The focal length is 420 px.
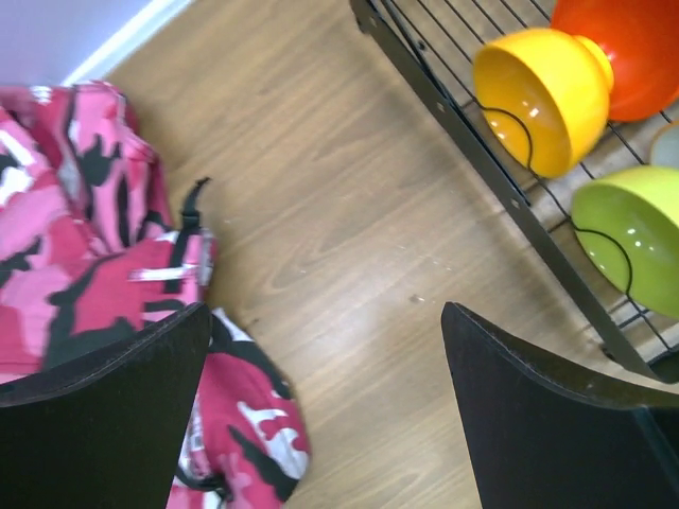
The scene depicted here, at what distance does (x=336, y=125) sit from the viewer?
40.1 cm

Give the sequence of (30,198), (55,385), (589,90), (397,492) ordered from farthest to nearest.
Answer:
(30,198) > (397,492) > (589,90) > (55,385)

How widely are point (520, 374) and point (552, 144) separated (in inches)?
10.78

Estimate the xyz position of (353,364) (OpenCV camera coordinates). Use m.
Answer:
(0.010, 0.095, 0.378)

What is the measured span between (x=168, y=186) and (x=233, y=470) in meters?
0.283

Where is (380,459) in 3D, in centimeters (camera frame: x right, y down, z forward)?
(3.4, 17.7, 36.6)

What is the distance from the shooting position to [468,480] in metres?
0.350

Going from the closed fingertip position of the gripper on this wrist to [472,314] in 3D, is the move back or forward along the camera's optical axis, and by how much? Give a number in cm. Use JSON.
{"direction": "back", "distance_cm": 2.1}

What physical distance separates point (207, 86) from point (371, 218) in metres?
0.228

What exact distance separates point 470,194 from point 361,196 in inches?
3.88

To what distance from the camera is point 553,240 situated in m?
0.299

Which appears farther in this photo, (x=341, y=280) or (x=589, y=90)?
(x=341, y=280)

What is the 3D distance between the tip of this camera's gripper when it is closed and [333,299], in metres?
0.238

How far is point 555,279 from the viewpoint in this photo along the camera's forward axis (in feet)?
1.145

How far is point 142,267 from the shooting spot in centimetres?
34.8

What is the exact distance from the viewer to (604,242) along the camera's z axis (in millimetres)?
326

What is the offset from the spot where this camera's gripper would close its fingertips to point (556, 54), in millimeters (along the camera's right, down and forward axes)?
(141, -148, 109)

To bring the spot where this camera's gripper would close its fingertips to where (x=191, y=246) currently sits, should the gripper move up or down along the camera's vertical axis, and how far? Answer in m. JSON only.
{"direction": "up", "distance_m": 0.030}

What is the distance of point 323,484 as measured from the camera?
1.228ft

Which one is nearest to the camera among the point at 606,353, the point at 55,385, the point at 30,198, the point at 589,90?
the point at 55,385

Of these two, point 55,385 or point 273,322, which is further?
point 273,322

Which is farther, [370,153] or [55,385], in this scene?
[370,153]

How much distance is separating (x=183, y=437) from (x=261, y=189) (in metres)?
0.313

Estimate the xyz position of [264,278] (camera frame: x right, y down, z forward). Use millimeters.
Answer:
(-75, 18, 402)

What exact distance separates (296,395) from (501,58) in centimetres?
32.6

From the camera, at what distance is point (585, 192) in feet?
0.965

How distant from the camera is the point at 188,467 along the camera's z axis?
1.110 feet
